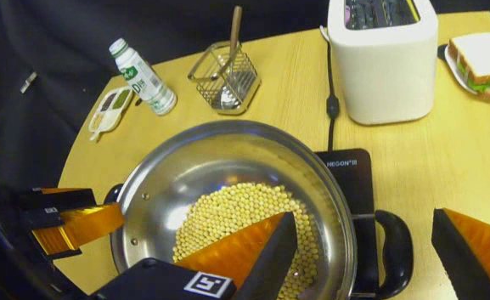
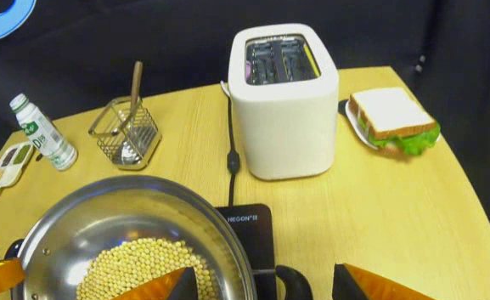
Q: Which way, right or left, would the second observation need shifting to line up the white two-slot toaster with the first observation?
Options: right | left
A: right
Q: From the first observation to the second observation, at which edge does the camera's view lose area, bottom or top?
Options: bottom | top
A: bottom
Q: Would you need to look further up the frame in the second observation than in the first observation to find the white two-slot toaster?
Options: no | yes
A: no
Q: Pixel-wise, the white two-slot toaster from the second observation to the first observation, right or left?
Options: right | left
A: right
